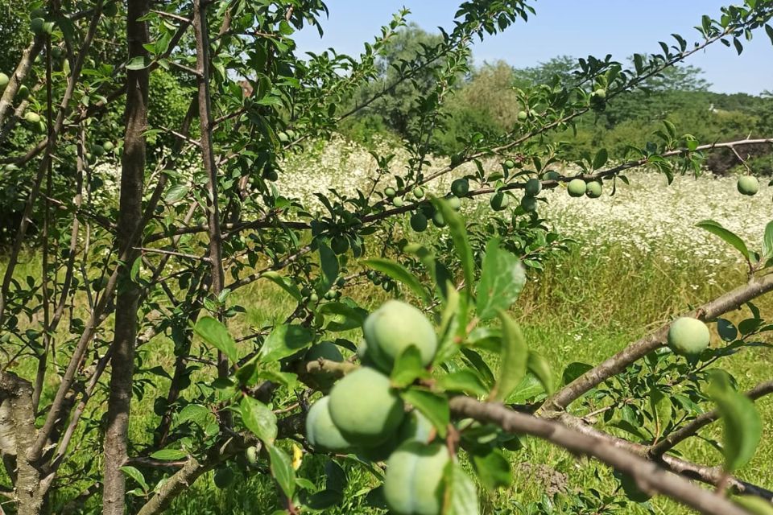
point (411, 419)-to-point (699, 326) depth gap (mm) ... 105
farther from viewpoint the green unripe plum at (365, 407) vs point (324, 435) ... point (324, 435)
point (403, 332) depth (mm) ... 400
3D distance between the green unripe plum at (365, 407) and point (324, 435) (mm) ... 77
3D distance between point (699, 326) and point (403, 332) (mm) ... 217
